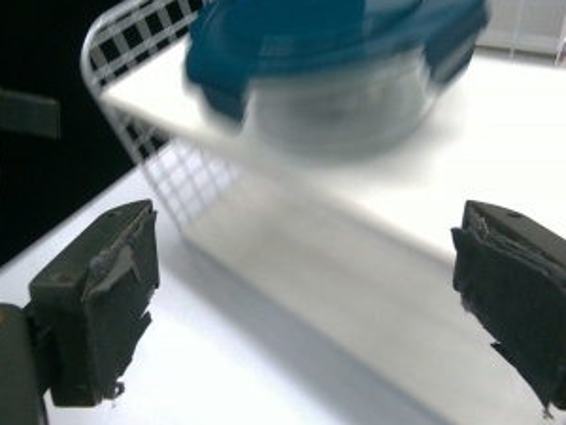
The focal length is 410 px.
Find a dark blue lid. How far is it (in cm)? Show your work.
Pixel: (293, 25)
Edges: (187, 57), (483, 6)
Size in pixels = √((483 − 187)² + (57 − 6)²) = 300 px
Real size ≈ 13.7 cm
Distance = focal length × real size ÷ size in pixels = 410 × 13.7 ÷ 300 = 18.7 cm
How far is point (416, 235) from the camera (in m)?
0.181
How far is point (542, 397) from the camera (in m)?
0.073
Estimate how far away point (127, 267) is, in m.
0.079
